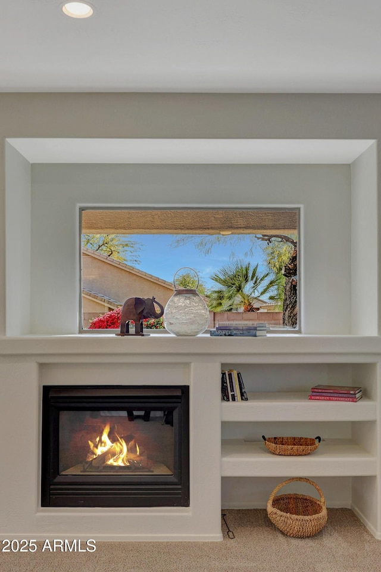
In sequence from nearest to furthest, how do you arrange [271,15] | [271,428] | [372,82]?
[271,15] → [372,82] → [271,428]

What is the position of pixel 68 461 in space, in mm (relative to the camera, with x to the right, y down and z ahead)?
(-694, 999, 2805)

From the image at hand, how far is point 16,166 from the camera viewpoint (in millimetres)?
3000

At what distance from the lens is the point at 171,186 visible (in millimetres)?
3297

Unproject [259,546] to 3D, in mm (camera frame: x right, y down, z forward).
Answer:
(364, 1375, 2604)

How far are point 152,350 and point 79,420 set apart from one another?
23.5 inches

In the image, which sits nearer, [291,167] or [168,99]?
[168,99]

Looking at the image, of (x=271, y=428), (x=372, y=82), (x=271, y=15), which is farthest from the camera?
(x=271, y=428)

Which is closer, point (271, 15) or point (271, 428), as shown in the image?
point (271, 15)

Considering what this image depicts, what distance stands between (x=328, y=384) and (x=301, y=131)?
62.4 inches

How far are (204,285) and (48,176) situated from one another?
1.27m

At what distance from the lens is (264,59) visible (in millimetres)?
2428

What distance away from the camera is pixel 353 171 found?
3.24 m

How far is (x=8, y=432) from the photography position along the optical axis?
2715 millimetres

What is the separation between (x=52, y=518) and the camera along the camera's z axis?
2701mm

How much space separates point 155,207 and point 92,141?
0.68 metres

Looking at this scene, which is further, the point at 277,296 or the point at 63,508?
the point at 277,296

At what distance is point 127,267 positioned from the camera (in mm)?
3385

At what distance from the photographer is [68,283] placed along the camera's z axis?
3281 millimetres

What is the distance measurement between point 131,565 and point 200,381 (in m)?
0.97

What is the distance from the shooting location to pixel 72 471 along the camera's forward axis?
279cm

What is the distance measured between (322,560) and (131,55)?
2.66m

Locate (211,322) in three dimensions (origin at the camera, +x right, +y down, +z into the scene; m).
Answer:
(0.14, 0.25, 3.34)
